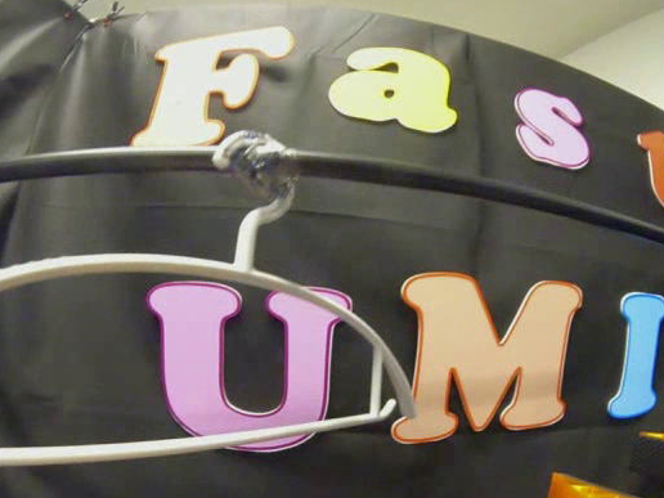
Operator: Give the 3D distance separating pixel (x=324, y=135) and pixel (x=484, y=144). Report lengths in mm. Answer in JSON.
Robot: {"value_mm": 215}
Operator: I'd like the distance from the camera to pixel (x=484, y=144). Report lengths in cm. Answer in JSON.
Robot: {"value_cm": 53.0}
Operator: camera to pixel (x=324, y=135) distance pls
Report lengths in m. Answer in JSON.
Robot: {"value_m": 0.520}
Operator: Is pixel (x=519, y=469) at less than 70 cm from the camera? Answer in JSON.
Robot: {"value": true}
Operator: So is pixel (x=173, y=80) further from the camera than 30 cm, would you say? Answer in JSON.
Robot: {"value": true}
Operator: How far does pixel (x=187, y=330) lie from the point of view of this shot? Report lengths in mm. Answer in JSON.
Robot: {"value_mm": 450}
